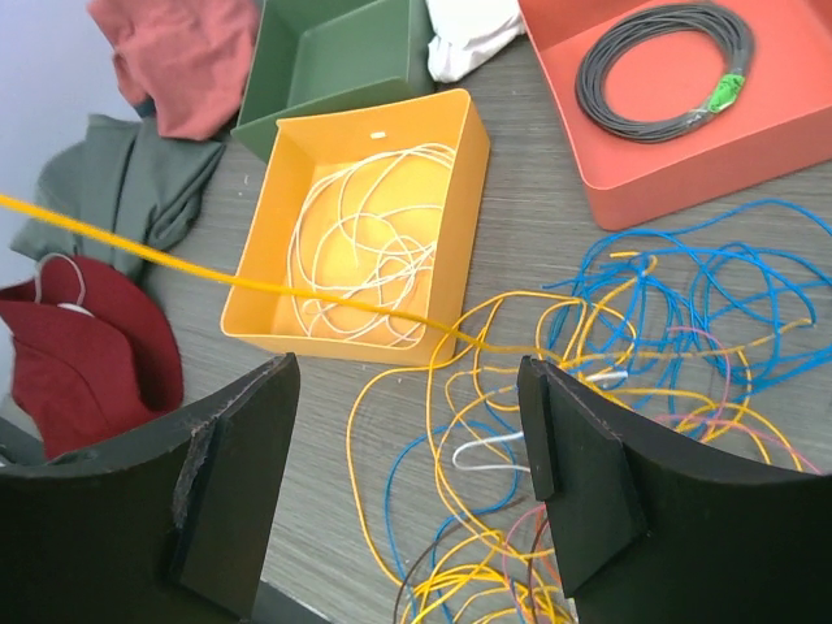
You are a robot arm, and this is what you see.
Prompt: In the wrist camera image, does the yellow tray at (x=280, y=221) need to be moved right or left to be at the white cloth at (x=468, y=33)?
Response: right

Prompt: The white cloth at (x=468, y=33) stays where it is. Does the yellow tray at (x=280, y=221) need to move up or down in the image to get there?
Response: up

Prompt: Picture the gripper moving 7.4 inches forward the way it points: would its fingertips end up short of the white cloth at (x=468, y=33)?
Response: yes

